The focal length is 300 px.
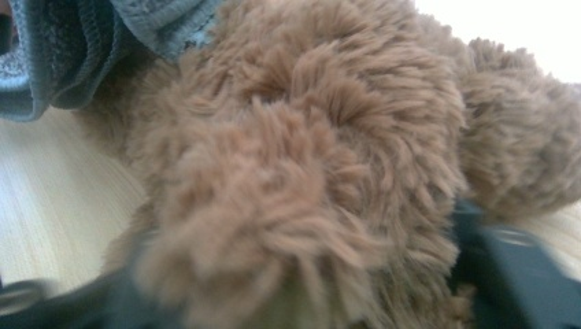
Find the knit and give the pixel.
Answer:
(67, 41)

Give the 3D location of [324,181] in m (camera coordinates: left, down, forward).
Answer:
(-0.008, 0.004, 0.070)

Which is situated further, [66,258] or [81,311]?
[66,258]

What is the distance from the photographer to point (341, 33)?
7.9 cm

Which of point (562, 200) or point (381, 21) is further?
point (562, 200)

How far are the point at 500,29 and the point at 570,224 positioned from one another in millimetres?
217

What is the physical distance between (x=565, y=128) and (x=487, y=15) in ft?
0.92

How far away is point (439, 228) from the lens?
73mm

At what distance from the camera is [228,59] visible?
8.4 cm

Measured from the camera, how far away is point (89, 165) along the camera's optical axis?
0.22 m

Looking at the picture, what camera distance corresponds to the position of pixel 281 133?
0.07 m

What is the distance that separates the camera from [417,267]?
72mm

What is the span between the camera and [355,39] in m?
0.08

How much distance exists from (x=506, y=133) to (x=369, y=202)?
0.190ft

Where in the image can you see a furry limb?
(295,170)

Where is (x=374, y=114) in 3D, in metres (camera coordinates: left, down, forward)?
(-0.021, -0.012, 0.074)

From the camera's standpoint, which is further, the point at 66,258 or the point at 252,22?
the point at 66,258

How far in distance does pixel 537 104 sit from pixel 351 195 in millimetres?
72

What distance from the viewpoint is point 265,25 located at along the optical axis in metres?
0.08
